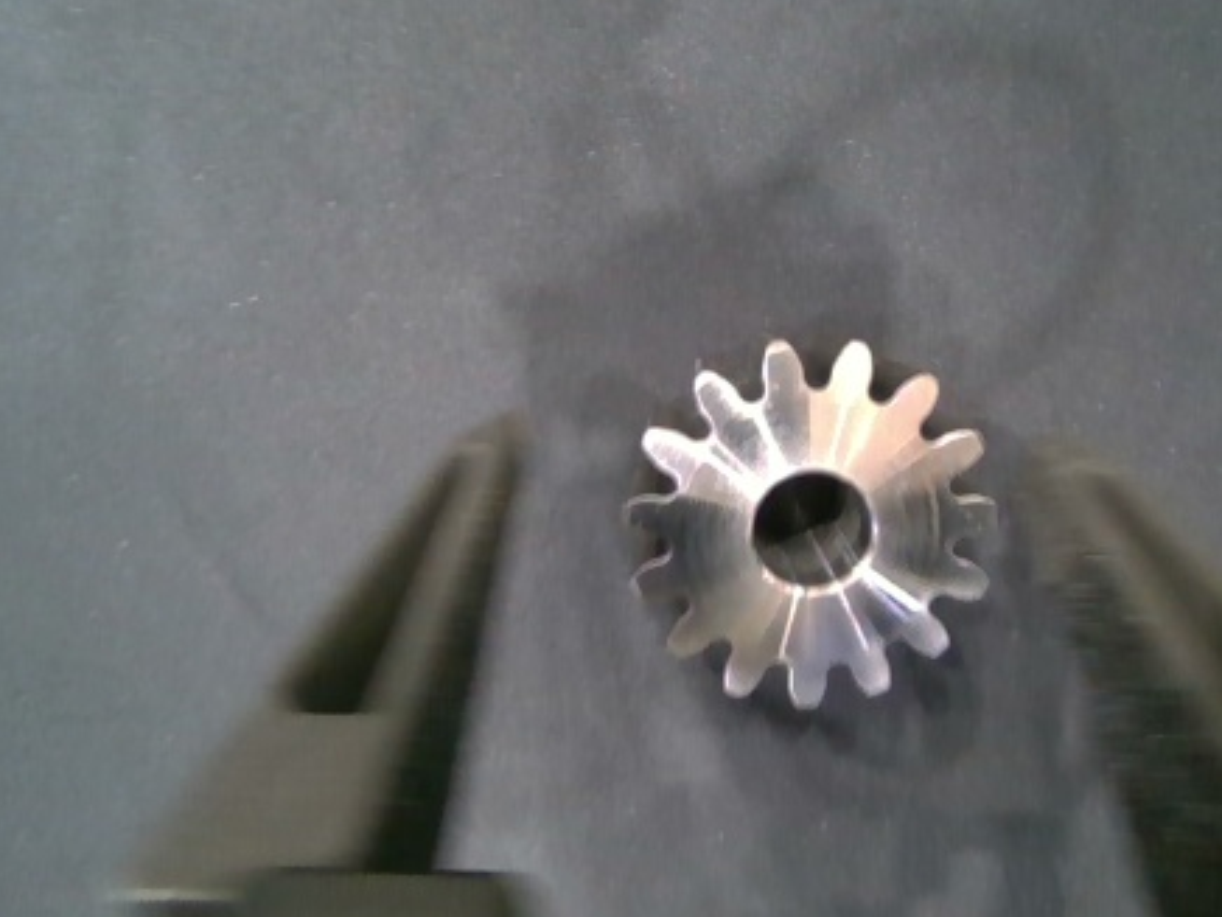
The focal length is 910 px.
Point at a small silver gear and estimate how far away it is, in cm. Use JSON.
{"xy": [811, 522], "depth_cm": 12.9}
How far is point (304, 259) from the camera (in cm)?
14.2
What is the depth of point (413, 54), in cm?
13.6
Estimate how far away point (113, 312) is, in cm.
14.3
